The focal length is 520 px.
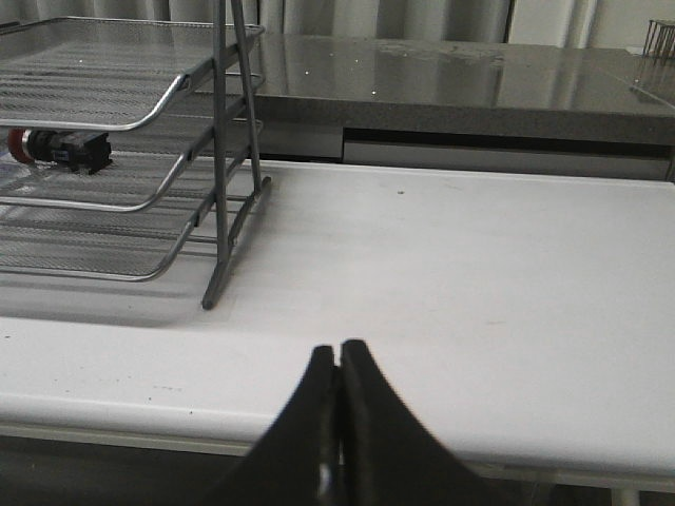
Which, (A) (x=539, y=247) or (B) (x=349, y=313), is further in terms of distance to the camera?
(A) (x=539, y=247)

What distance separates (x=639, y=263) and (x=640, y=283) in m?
0.041

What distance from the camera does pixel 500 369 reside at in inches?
15.43

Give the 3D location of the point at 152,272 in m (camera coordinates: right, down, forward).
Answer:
(-0.141, 0.025, 0.405)

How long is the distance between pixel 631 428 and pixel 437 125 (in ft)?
1.518

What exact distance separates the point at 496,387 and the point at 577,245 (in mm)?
260

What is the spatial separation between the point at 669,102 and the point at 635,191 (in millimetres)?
155

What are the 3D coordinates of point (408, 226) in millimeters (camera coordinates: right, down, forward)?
(85, -17, 595)

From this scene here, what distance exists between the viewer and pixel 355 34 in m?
1.313

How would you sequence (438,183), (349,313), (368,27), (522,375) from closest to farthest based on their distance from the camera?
(522,375) → (349,313) → (438,183) → (368,27)

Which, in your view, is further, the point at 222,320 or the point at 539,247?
the point at 539,247

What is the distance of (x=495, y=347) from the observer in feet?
1.357

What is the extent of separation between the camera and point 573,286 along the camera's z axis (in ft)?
1.624

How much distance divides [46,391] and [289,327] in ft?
0.582

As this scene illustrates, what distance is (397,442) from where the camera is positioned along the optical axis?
74 mm

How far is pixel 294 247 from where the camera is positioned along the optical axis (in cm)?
54.3

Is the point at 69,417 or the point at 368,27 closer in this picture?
the point at 69,417

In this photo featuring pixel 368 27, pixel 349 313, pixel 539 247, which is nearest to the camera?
pixel 349 313

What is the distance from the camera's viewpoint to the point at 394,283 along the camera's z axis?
490 millimetres

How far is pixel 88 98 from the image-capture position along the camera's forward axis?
0.427 meters

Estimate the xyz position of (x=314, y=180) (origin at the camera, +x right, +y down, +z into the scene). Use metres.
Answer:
(-0.026, -0.081, 0.695)

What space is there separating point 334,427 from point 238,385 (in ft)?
1.006

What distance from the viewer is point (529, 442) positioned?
33.6 cm
